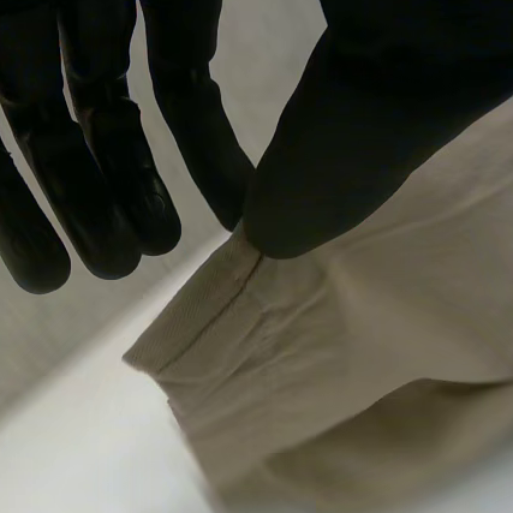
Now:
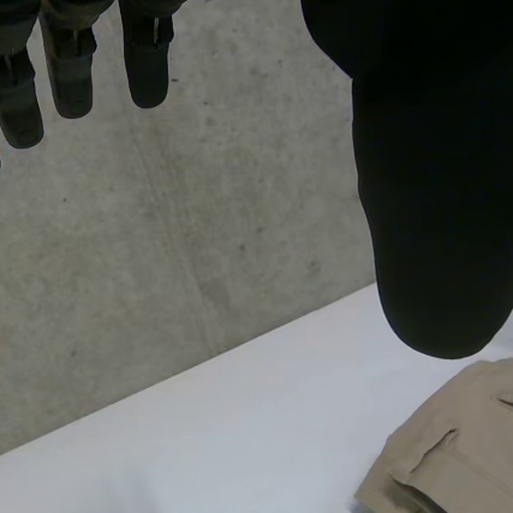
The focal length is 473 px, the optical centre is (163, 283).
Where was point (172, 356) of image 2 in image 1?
[137, 287]
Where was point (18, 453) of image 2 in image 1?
[18, 417]
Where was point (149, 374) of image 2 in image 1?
[121, 310]
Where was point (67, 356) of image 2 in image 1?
[37, 314]
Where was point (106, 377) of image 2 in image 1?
[81, 324]
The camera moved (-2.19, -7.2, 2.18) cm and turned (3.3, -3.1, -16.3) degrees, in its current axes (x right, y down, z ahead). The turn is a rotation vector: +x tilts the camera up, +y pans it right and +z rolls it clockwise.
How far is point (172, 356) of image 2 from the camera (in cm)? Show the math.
Match in image 1: (137, 287)
Lens distortion: small
Corrected for the turn = (137, 287) rotated by (-3.3, 3.1, 16.3) degrees = (158, 310)
Parallax in y = 310 - 356 = -46 px
Pixels from centre = 310 - 283 = 27 px
Depth = (focal length * move down - pixels from centre * move ahead) / parallax = (473 * (-7.2) - 27 * 2.18) / (-46) = (-3405.6 - 58.86) / (-46) = -3464.46 / (-46) = 75.3 cm
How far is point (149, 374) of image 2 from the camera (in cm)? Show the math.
Match in image 1: (121, 310)
Lens distortion: small
Corrected for the turn = (121, 310) rotated by (-3.3, 3.1, 16.3) degrees = (136, 328)
Parallax in y = 328 - 374 = -46 px
Pixels from centre = 328 - 283 = 45 px
Depth = (focal length * move down - pixels from centre * move ahead) / parallax = (473 * (-7.2) - 45 * 2.18) / (-46) = (-3405.6 - 98.1) / (-46) = -3503.7 / (-46) = 76.2 cm
